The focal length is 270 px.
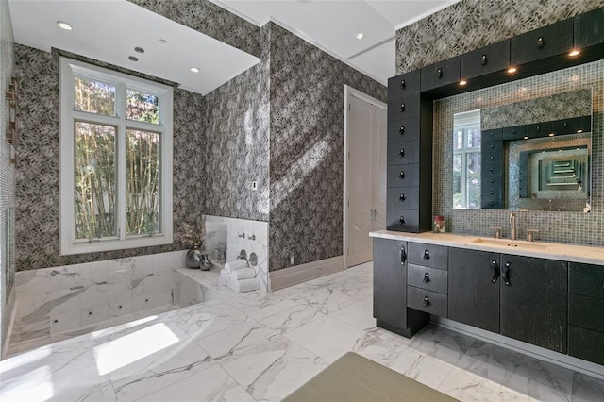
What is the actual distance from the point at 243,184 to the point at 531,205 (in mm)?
3331

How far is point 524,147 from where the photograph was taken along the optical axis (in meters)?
2.35

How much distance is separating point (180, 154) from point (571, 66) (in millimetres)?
4974

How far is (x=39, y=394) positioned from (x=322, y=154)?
373cm

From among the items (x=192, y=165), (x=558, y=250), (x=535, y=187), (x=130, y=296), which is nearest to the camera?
(x=558, y=250)

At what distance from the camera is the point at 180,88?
15.5ft

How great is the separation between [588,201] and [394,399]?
213 centimetres

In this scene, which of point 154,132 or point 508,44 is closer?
point 508,44

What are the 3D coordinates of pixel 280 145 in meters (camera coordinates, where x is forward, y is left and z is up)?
(3.67, 0.29, 0.74)

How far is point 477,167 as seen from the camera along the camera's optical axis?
256 centimetres

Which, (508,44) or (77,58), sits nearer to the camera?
(508,44)

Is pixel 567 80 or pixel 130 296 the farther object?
pixel 130 296

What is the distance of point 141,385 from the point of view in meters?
1.82

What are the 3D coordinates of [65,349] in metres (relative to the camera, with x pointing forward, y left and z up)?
(2.21, 1.91, -1.20)

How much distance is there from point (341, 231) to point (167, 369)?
3.12 metres

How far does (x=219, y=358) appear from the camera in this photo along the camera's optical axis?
212cm

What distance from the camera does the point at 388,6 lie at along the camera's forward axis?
275 cm

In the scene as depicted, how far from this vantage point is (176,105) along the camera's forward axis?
4684 millimetres

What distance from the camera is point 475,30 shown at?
98.4 inches

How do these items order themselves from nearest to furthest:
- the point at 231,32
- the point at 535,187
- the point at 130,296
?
the point at 535,187 → the point at 231,32 → the point at 130,296

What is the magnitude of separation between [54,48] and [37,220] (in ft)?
7.19

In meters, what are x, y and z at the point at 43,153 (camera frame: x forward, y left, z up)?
(3.45, 3.27, 0.60)

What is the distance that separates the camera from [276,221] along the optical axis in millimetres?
3631
